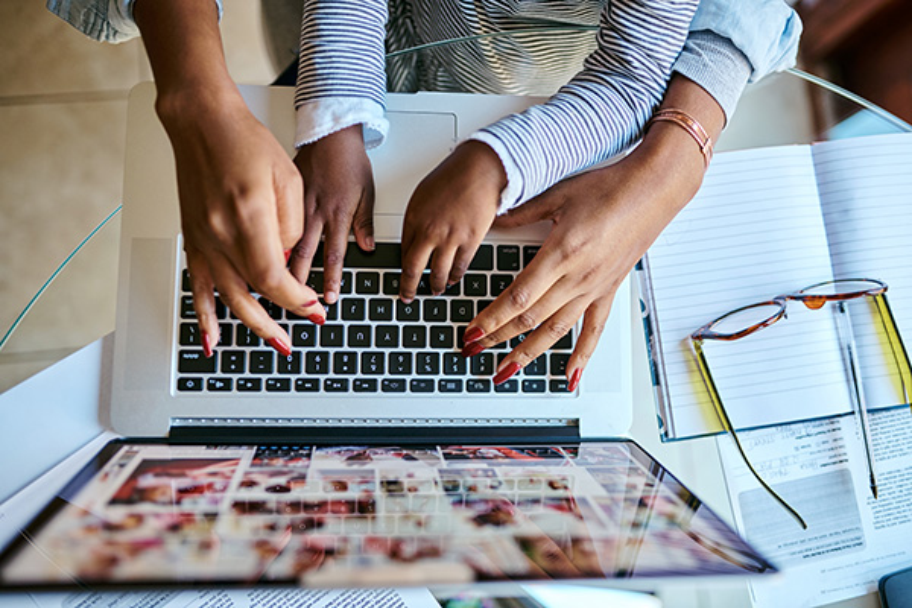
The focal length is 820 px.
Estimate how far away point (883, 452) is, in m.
0.650
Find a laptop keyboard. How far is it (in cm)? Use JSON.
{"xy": [373, 338], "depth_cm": 55.1}
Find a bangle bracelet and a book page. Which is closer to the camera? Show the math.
Bangle bracelet: pixel (689, 128), depth: about 55.4 cm
Book page: pixel (736, 271), depth: about 62.7 cm
Comparison: 55.4 < 62.7
Closer to the camera: bangle bracelet
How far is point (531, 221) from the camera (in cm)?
55.6
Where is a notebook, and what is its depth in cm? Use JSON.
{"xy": [351, 326], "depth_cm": 55.0}
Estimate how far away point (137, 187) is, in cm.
55.2
